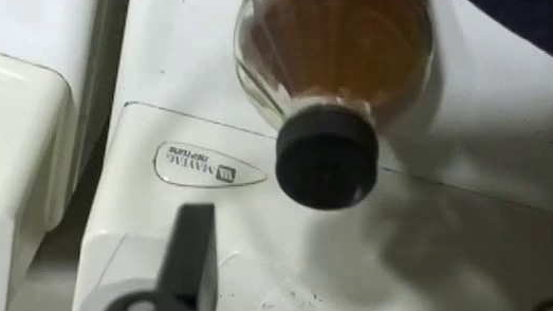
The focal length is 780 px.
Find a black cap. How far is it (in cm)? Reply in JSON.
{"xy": [326, 139], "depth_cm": 22.2}
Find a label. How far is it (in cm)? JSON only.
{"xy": [195, 167], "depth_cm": 44.5}
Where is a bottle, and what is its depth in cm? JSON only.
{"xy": [335, 24], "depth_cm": 26.0}
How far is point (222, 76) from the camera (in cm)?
44.2
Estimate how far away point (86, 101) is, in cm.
47.3
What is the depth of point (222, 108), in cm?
45.5
